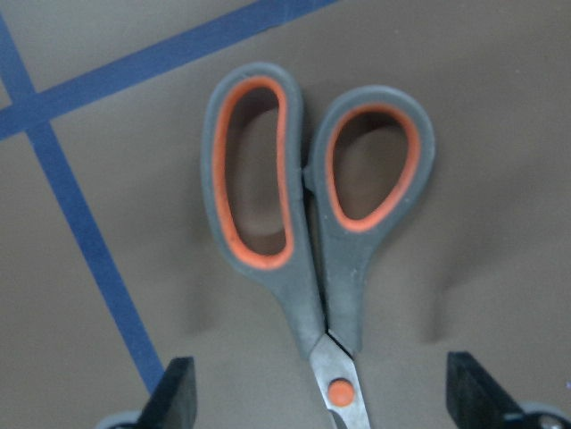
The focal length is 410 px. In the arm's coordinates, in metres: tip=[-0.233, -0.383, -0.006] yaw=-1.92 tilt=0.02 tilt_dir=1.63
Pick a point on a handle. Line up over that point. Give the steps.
Handle: at (286, 272)
Going straight down, the gripper lands at: (318, 365)
Error right in the picture ~ -0.011 m
Error up in the picture ~ 0.040 m
Picture right, in the arm's axes = (cos(yaw), sin(yaw)) = (cos(-1.92), sin(-1.92)) = (-0.342, -0.940)
Picture up, in the arm's axes = (-sin(yaw), cos(yaw)) = (0.940, -0.342)
Move = error right * picture right + error up * picture up = -0.011 * (-0.342, -0.940) + 0.040 * (0.940, -0.342) = (0.041, -0.003) m
Goal = tip + move = (-0.233, -0.383) + (0.041, -0.003) = (-0.192, -0.386) m
Distance to move = sqrt(0.041**2 + (-0.003)**2) = 0.041 m
Lined up before the move (within 0.02 m)? 0.041 >= 0.02, so no
